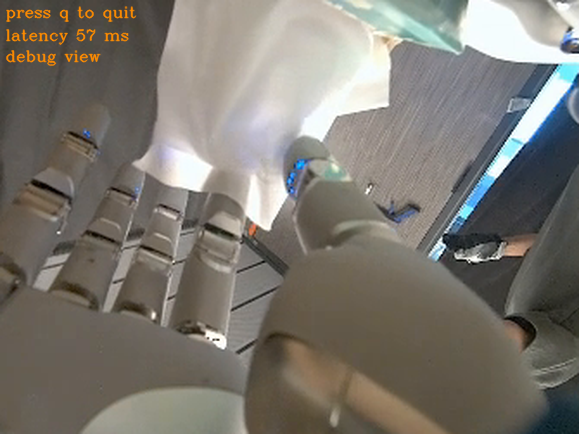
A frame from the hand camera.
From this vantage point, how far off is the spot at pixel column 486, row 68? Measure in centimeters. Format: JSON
{"value_cm": 171}
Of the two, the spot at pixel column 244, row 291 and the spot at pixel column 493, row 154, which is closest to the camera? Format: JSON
{"value": "spot at pixel column 493, row 154"}
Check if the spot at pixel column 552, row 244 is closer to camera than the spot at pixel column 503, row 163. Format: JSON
{"value": true}
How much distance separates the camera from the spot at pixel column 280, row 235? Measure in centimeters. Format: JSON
{"value_cm": 243}
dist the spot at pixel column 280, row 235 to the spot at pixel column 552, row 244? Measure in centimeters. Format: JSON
{"value_cm": 139}
